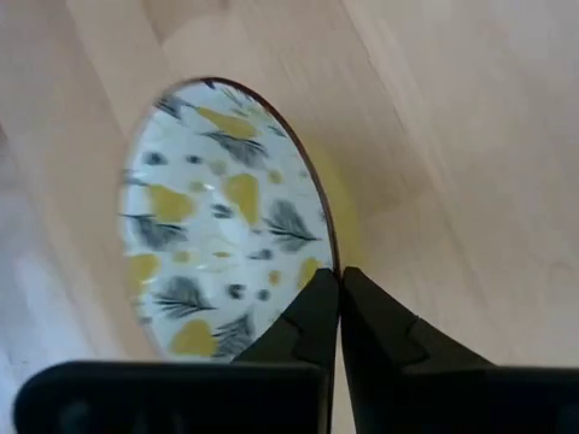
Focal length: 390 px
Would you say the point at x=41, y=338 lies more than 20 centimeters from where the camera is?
yes

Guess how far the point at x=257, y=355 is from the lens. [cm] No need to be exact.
Roughly 6 centimeters from the viewpoint.

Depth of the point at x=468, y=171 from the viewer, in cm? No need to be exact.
The depth is 16 centimeters.

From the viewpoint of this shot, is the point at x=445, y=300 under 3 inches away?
no

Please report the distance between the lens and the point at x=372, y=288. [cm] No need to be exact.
It's roughly 9 centimeters from the lens.

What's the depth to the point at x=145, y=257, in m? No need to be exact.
Its depth is about 0.16 meters.

